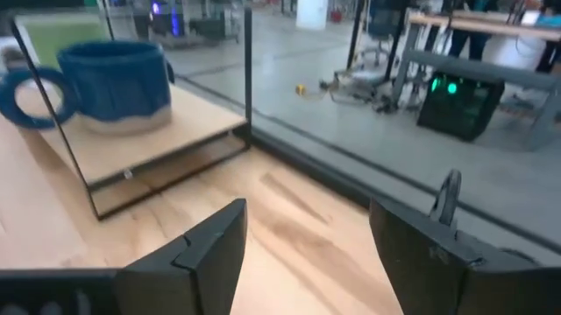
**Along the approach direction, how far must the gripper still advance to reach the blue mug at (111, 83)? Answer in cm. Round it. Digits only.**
21

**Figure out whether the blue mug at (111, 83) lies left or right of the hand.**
left

